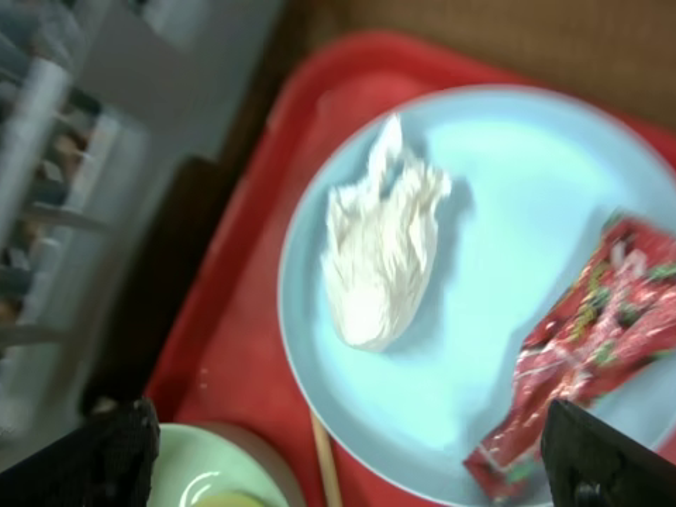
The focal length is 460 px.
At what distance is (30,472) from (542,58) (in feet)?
0.822

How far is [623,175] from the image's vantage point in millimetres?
193

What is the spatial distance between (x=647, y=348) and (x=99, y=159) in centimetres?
23.9

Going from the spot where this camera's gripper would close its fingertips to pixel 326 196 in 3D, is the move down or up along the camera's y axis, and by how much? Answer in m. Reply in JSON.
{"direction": "up", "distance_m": 0.062}

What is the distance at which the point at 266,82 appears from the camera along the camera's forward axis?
0.251 metres

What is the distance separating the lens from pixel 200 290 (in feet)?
0.770

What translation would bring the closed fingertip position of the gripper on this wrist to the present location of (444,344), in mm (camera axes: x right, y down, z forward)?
(49, 9, 123)

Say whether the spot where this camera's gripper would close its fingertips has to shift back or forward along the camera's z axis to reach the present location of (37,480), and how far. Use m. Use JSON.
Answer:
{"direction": "back", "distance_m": 0.033}

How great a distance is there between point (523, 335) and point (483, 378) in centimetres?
2.7

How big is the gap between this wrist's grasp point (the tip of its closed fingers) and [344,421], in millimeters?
132

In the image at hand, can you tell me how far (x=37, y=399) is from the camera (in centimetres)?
20.6

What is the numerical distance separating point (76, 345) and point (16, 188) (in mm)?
87

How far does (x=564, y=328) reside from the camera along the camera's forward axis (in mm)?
198

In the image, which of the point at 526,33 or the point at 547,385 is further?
the point at 526,33

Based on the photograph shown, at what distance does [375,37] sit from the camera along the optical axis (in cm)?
22.4

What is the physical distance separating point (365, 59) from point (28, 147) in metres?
0.150

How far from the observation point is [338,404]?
8.70 inches

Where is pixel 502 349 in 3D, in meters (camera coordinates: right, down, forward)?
(0.077, 0.045, 0.212)

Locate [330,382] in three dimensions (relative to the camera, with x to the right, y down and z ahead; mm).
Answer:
(-4, 63, 224)

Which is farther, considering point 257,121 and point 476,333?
point 257,121

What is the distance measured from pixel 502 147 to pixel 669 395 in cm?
12.6

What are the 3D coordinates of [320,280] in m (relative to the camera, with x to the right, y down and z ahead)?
(-0.009, 0.014, 0.230)

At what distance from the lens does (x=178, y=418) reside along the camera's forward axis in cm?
24.6

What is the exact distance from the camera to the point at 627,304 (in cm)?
18.9
